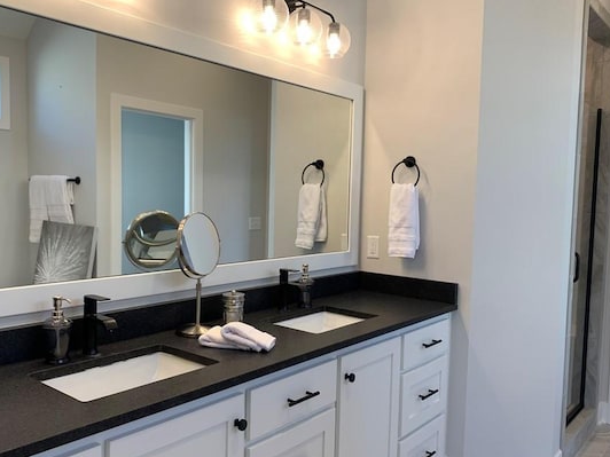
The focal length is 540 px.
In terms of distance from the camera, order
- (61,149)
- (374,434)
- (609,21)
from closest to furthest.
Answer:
(61,149)
(374,434)
(609,21)

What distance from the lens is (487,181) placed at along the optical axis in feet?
8.15

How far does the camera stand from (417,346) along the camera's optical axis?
2.29 m

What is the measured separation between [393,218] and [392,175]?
0.83ft

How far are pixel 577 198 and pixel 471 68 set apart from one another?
0.84 metres

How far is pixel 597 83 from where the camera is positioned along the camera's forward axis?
3.19m

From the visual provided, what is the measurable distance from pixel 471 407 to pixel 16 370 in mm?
1957

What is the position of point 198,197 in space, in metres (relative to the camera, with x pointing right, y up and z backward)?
(-0.41, 0.12, -2.10)

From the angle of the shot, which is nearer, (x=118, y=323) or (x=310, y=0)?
(x=118, y=323)

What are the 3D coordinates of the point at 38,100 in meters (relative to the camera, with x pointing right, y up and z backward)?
(-0.78, 0.38, -1.59)

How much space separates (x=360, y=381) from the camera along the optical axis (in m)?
1.97

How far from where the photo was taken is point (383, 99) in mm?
2777

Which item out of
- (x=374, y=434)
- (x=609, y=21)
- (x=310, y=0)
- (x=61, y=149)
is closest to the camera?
(x=61, y=149)

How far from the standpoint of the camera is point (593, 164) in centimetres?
323

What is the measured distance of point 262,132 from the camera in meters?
2.39

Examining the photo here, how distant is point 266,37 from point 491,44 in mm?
1002

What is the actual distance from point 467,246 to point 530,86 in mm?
778

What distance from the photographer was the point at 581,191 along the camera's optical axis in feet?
10.0

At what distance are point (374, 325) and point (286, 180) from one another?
0.82 metres

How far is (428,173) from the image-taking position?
2.63 metres

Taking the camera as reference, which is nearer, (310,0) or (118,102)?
(118,102)

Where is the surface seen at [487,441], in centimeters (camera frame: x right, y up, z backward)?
(86, -101, -257)

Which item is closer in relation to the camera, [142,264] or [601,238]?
[142,264]
